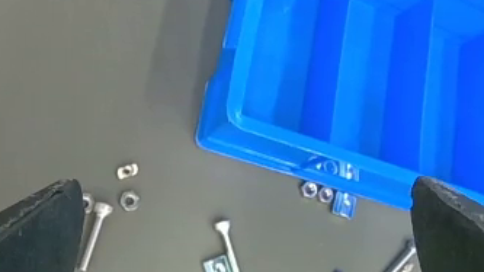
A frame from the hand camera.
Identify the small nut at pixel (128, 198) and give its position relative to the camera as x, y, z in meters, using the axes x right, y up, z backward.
-0.082, -0.058, -0.415
